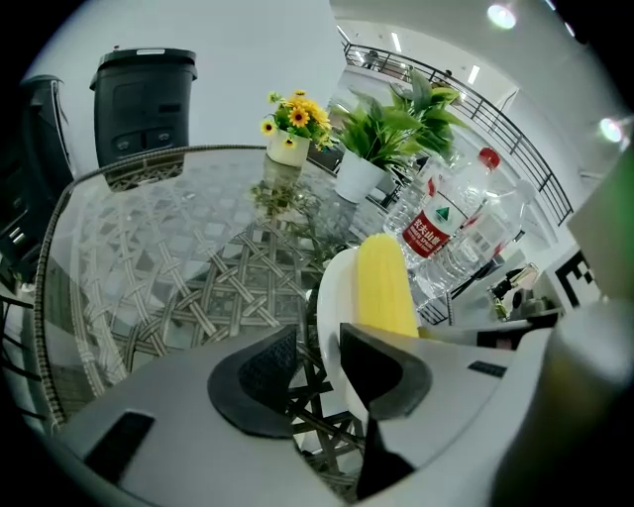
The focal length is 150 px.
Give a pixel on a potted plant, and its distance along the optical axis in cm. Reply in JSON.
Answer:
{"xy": [362, 174], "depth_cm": 27.8}

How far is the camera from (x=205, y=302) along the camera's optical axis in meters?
0.102

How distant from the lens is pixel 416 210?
23.3 cm

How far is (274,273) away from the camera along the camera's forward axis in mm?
149

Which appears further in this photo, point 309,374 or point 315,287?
point 315,287

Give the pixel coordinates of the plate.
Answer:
(332,307)

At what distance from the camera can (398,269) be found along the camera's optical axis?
0.137 metres

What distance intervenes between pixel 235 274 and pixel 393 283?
148 millimetres

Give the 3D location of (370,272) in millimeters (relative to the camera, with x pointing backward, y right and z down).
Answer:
(-138, 50, 19)

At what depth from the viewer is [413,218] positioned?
0.237 m

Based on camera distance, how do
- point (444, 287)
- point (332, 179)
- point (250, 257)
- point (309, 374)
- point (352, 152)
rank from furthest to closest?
point (332, 179), point (352, 152), point (444, 287), point (250, 257), point (309, 374)

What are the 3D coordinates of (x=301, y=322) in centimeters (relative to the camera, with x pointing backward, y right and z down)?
(-12.8, -1.5, 6.3)

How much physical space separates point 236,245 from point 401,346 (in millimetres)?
167

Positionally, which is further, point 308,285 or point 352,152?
point 352,152

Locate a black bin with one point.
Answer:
[145, 100]

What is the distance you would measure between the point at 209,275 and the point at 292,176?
28.3 cm

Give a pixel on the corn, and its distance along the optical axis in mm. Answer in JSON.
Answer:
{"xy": [385, 288], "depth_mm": 128}

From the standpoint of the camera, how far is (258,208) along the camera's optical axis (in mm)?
202

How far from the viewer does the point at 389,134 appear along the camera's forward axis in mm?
215

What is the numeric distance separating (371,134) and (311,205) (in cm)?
17.6

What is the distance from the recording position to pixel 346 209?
0.313 m
